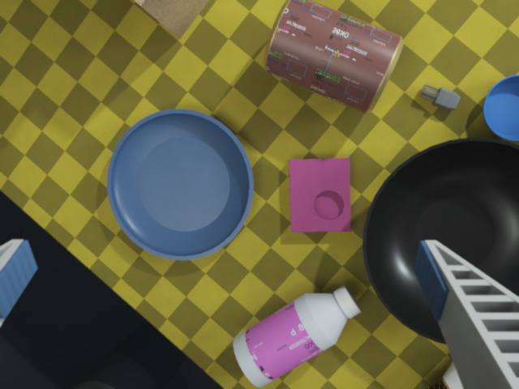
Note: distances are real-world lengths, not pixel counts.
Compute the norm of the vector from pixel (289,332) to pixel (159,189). 20.4cm
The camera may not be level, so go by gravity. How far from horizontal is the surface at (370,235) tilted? 66°
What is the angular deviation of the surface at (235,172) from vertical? 67°
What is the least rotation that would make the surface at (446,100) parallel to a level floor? 0°
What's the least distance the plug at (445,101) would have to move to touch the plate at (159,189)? 17.9cm
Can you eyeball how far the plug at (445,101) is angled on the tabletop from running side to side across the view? 22°
